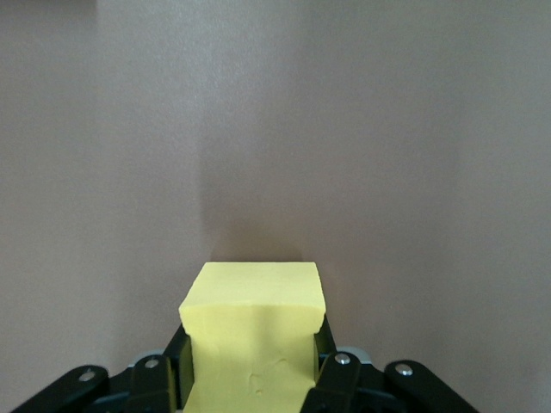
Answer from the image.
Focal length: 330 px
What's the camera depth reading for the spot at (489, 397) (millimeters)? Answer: 207 mm.
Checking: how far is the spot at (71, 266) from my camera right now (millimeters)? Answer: 194 mm.
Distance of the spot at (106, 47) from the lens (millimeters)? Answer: 179 mm.
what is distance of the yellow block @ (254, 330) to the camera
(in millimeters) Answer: 134 mm.
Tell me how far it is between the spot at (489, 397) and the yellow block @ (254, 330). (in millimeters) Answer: 174 mm.
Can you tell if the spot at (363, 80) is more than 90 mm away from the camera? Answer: Yes.
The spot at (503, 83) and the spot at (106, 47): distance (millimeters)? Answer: 218 mm.
